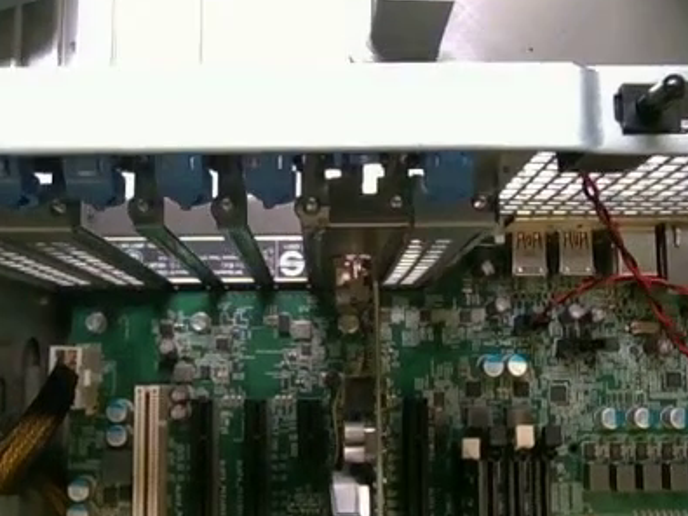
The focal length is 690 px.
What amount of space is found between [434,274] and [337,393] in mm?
63

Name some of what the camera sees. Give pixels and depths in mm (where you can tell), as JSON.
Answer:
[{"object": "green motherboard", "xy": [579, 396], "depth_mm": 271}, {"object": "gpu", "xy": [361, 415]}]

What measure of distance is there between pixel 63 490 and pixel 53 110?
0.601 ft

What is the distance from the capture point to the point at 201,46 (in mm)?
309

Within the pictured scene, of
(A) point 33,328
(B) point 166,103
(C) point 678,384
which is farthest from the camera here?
(C) point 678,384

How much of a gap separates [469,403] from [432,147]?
164 mm

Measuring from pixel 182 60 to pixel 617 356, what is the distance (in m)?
0.223

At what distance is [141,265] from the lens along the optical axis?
0.227m

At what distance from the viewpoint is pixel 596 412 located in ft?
0.885

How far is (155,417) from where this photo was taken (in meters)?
0.251

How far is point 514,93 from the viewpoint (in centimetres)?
13.0

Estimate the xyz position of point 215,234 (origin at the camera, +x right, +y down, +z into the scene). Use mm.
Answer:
(-35, -6, 184)

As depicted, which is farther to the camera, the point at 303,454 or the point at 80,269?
the point at 303,454

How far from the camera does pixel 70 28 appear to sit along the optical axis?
1.016 feet

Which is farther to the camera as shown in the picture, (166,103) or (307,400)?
(307,400)

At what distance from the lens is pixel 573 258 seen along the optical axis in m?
0.265

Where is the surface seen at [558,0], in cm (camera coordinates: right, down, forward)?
(9.4, -11.2, 31.4)

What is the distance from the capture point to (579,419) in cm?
27.0
